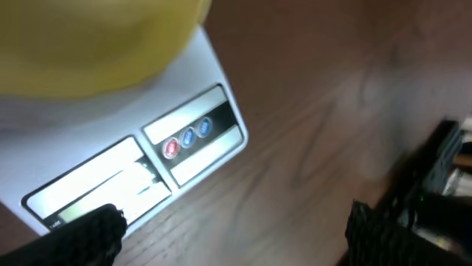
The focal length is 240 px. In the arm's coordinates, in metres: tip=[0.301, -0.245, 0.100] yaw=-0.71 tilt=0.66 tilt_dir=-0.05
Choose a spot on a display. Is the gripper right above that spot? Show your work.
Display: pixel (96, 185)
Going straight down, the gripper lands at: (169, 171)
Offset right in the image ≈ -0.046 m
Offset up in the image ≈ -0.004 m
Image right, in the arm's axes = (cos(yaw), sin(yaw)) = (cos(-0.71), sin(-0.71)) = (0.758, -0.652)
Image up, in the arm's axes = (-sin(yaw), cos(yaw)) = (0.652, 0.758)
Move = offset right × image right + offset up × image up = -0.046 × (0.758, -0.652) + (-0.004) × (0.652, 0.758) = (-0.037, 0.027) m
Target = tip + move = (0.301, -0.245) + (-0.037, 0.027) = (0.264, -0.218) m
Distance to move = √((-0.037)² + 0.027²) = 0.046 m
Lined up (within 0.02 m)? 0.046 ≥ 0.02, so no
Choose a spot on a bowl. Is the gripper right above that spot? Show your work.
Bowl: pixel (89, 44)
Going straight down, the gripper lands at: (169, 171)
Offset right in the image ≈ -0.047 m
Offset up in the image ≈ 0.074 m
Image right, in the arm's axes = (cos(yaw), sin(yaw)) = (cos(-0.71), sin(-0.71)) = (0.758, -0.652)
Image up, in the arm's axes = (-sin(yaw), cos(yaw)) = (0.652, 0.758)
Move = offset right × image right + offset up × image up = -0.047 × (0.758, -0.652) + 0.074 × (0.652, 0.758) = (0.013, 0.087) m
Target = tip + move = (0.301, -0.245) + (0.013, 0.087) = (0.314, -0.158) m
Distance to move = √(0.013² + 0.087²) = 0.088 m
Lined up (within 0.02 m)? 0.088 ≥ 0.02, so no
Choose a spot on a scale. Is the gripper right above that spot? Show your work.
Scale: pixel (195, 74)
Going straight down, the gripper lands at: (169, 171)
Offset right in the image ≈ 0.018 m
Offset up in the image ≈ 0.070 m
Image right, in the arm's axes = (cos(yaw), sin(yaw)) = (cos(-0.71), sin(-0.71)) = (0.758, -0.652)
Image up, in the arm's axes = (-sin(yaw), cos(yaw)) = (0.652, 0.758)
Move = offset right × image right + offset up × image up = 0.018 × (0.758, -0.652) + 0.070 × (0.652, 0.758) = (0.059, 0.041) m
Target = tip + move = (0.301, -0.245) + (0.059, 0.041) = (0.360, -0.204) m
Distance to move = √(0.059² + 0.041²) = 0.072 m
Lined up (within 0.02 m)? 0.072 ≥ 0.02, so no
